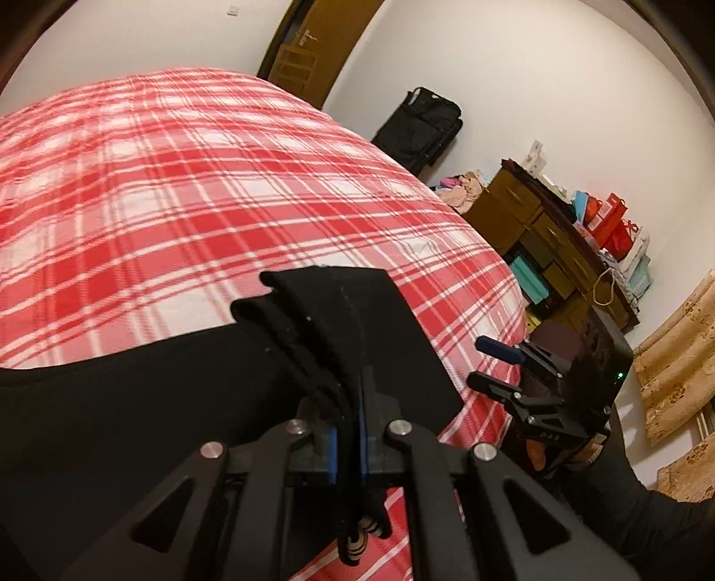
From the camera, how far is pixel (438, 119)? 1.624 m.
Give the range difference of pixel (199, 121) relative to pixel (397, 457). 0.316 m.
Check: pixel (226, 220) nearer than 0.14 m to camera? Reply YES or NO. NO.
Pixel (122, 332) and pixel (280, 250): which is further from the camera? Pixel (280, 250).
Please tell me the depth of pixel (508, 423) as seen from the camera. 0.312 m.
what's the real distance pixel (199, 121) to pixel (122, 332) 0.465 m.
